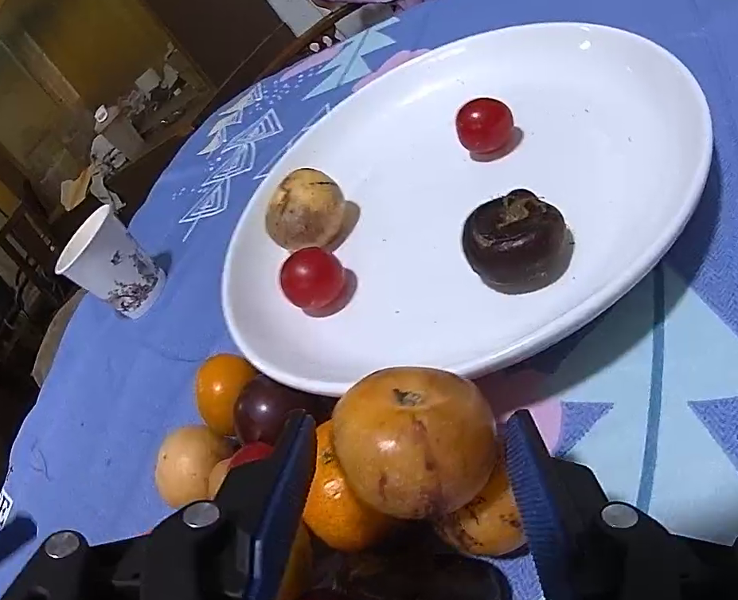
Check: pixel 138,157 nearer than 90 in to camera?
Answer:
yes
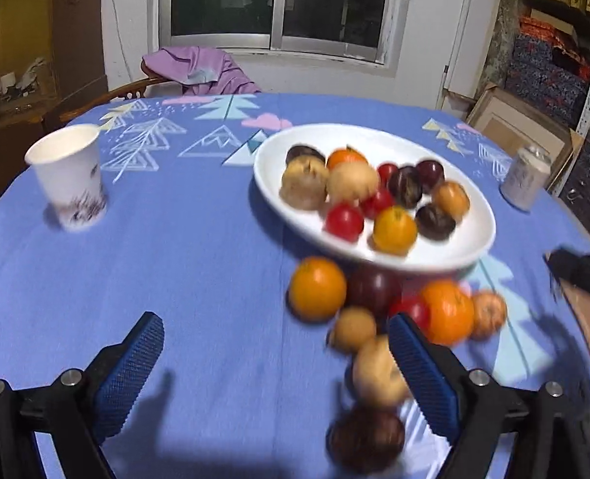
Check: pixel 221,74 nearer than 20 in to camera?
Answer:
no
